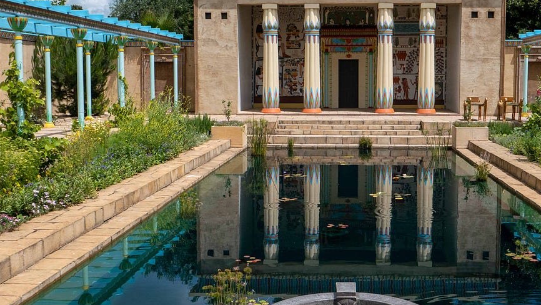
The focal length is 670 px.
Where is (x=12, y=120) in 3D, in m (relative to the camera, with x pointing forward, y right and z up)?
(7.47, -2.76, 0.35)

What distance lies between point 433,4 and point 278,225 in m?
13.1

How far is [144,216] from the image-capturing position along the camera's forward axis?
728 cm

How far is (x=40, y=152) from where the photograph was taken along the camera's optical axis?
730cm

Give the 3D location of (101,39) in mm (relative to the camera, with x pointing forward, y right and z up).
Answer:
(18434, -4524, 3056)

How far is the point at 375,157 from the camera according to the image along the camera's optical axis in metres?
13.0

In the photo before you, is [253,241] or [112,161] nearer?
[253,241]

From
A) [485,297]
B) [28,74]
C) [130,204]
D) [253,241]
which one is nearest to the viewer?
[485,297]

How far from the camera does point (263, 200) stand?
8424 millimetres

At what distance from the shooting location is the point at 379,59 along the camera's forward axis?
18679 millimetres

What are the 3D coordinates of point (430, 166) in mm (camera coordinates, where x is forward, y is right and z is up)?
(11594, 2793, -246)

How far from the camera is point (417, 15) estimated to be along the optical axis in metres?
21.0

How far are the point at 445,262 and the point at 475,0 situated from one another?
14.3m

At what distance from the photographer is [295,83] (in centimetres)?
2176

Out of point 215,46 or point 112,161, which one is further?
point 215,46

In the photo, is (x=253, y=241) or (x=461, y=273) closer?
(x=461, y=273)

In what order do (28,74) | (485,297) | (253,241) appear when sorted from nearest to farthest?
(485,297)
(253,241)
(28,74)

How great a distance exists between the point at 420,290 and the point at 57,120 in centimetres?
1487

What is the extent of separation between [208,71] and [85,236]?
13.5 meters

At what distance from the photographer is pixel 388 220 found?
7117 mm

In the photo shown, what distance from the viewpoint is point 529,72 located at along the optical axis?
2012 cm

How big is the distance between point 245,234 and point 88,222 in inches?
57.8

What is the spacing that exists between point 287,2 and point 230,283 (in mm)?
14875
